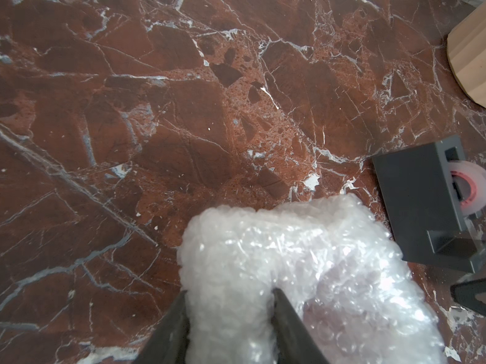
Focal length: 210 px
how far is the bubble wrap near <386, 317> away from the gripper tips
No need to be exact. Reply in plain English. From the fingertips, the distance to the bubble wrap near <386, 317> comes to 0.07 m.
